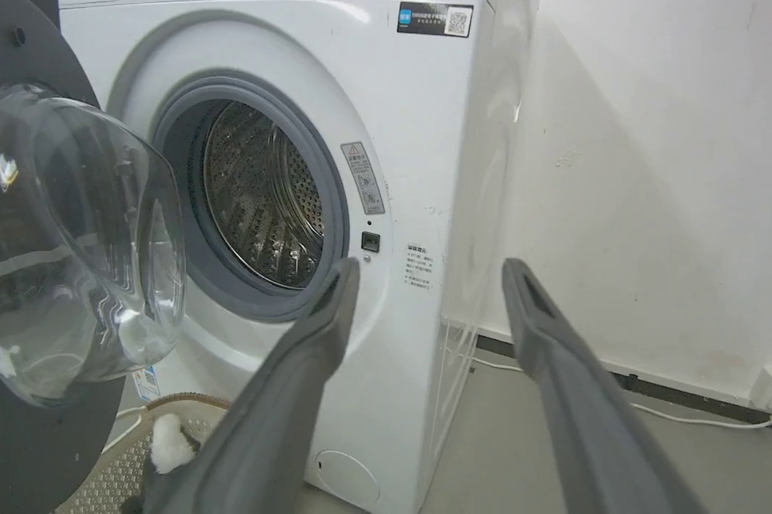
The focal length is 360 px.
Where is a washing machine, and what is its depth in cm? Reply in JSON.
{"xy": [321, 100], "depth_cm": 37.9}
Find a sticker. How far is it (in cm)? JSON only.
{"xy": [353, 150], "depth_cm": 38.5}
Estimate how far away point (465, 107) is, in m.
0.314
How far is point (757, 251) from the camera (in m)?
0.711
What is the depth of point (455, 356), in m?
0.581
